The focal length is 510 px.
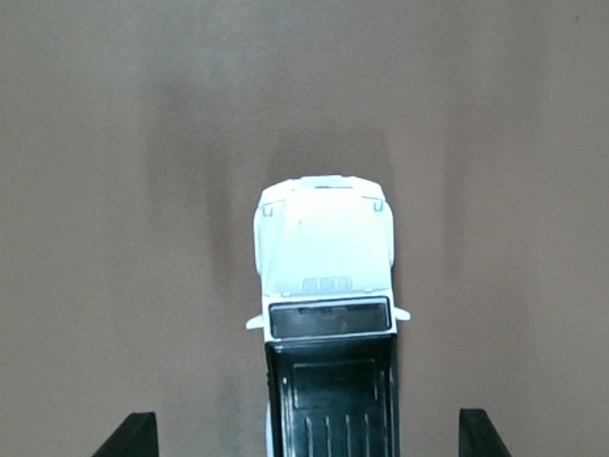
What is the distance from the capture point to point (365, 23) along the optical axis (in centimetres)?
19.9

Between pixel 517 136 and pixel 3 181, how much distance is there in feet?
0.677

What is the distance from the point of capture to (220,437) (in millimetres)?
220

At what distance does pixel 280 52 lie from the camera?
20.1 cm

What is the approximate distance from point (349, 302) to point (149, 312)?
0.285 feet

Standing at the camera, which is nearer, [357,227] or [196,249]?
[357,227]

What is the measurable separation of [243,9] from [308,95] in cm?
4.1

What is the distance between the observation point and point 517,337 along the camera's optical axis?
21.5 cm

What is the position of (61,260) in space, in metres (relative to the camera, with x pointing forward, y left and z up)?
(0.211, 0.097, -0.013)

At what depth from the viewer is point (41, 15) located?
199mm

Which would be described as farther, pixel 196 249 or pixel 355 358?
pixel 196 249

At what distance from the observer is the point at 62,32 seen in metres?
0.200

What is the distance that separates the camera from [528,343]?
0.215 meters

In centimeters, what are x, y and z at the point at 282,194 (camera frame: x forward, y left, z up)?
(18.4, 0.8, 1.2)

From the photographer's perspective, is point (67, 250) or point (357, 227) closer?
point (357, 227)

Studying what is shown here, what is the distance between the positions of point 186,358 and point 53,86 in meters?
0.119

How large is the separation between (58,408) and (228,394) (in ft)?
0.230

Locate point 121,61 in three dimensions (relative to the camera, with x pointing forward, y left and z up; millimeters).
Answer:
(201, 70, 64)

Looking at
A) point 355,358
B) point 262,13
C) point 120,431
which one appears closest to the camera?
point 120,431

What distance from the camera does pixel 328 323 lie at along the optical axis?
0.568 feet

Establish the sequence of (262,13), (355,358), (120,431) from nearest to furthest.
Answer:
(120,431) → (355,358) → (262,13)

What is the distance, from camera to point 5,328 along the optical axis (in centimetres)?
21.4

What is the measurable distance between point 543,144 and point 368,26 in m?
0.086
